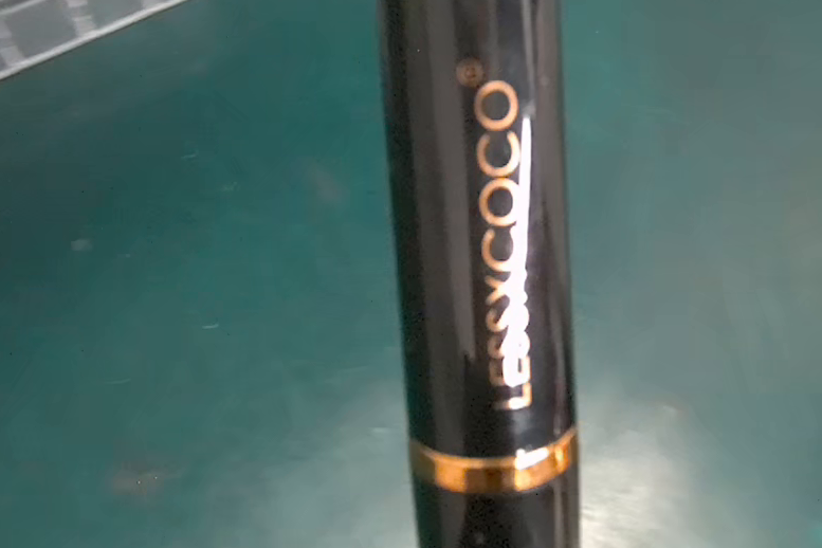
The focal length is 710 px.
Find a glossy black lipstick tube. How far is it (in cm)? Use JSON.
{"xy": [467, 35], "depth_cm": 7.3}
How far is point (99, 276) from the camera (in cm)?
23.7
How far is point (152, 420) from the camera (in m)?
0.24
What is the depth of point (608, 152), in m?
0.33
